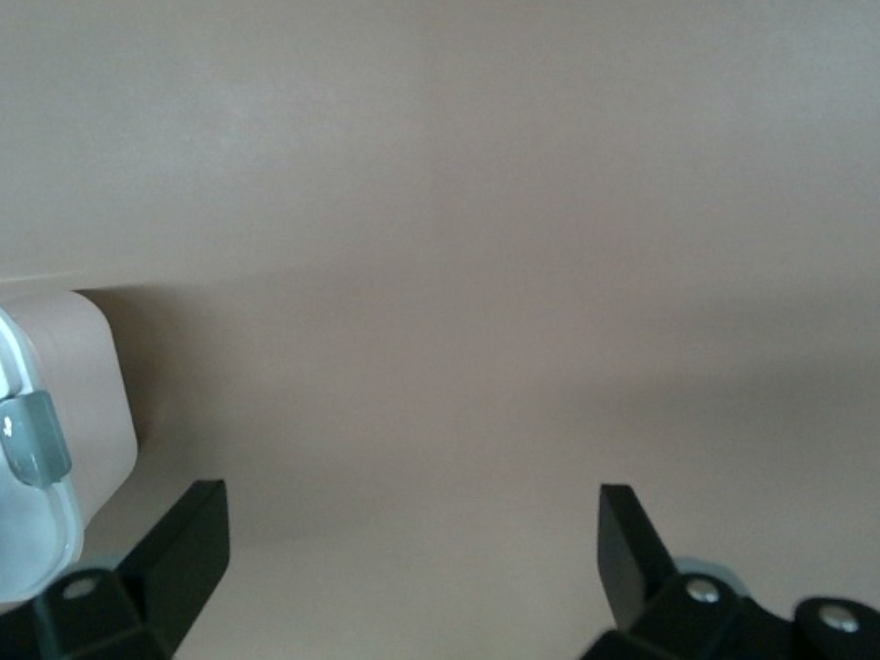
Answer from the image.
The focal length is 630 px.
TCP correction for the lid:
30.7 centimetres left, then 15.5 centimetres down
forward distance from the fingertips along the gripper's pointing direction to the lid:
26.7 centimetres
